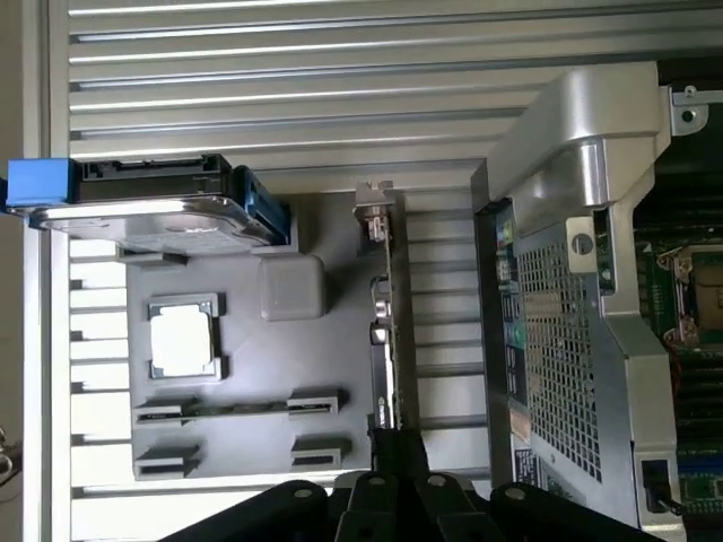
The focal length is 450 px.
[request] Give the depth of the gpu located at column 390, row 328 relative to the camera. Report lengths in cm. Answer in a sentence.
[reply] From where the picture was taken, the gpu located at column 390, row 328 is about 26.5 centimeters away.
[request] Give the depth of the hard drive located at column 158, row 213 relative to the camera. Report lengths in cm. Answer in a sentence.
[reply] From where the picture was taken, the hard drive located at column 158, row 213 is about 20.0 centimeters away.
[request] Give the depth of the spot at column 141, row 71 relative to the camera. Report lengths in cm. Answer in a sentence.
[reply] From where the picture was taken, the spot at column 141, row 71 is about 35.8 centimeters away.
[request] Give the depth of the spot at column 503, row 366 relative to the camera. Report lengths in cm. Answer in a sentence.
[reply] From where the picture was taken, the spot at column 503, row 366 is about 32.3 centimeters away.
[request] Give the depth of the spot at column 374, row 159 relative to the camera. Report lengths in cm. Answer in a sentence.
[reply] From where the picture was taken, the spot at column 374, row 159 is about 35.0 centimeters away.
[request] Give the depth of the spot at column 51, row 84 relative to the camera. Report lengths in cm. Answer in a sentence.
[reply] From where the picture was taken, the spot at column 51, row 84 is about 36.1 centimeters away.
